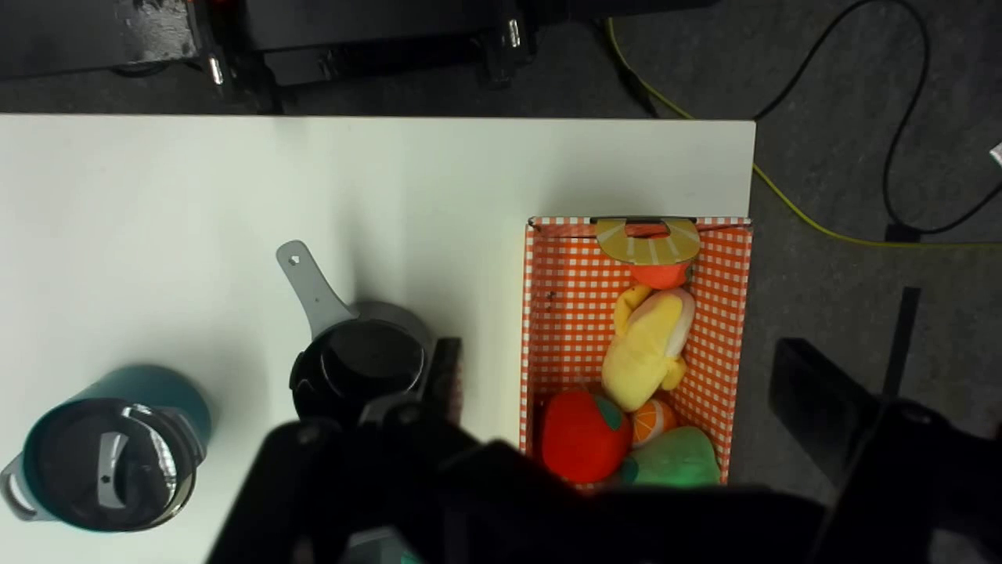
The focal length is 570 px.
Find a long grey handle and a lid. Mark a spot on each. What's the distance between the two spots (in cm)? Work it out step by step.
Long grey handle: pixel (325, 308), depth ~ 44.1 cm
Lid: pixel (109, 453), depth ~ 42.1 cm
Gap in the image plane ~ 18.4 cm
Depth gap = 44.1 - 42.1 = 2.0 cm
Total distance = sqrt(gap in the image plane**2 + depth gap**2) = sqrt(18.4**2 + 2.0**2) = 18.5 cm
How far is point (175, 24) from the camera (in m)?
0.393
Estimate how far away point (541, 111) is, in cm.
123.3
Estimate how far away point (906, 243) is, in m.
1.425
